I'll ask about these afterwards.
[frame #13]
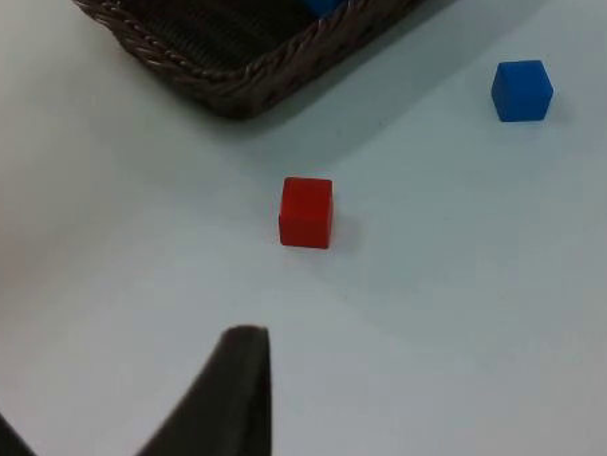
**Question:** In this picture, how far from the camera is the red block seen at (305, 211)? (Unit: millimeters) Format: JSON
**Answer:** {"estimate_mm": 461}

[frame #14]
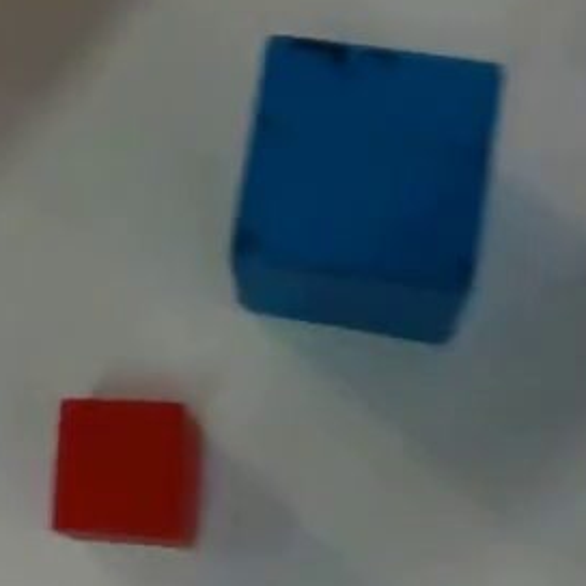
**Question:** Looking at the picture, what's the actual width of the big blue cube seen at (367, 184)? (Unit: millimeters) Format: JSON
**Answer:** {"estimate_mm": 50}

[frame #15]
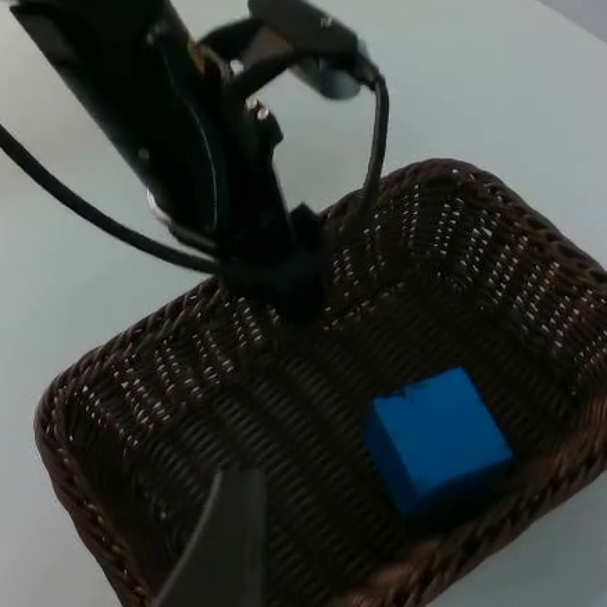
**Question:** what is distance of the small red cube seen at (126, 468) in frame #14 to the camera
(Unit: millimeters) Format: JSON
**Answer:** {"estimate_mm": 284}

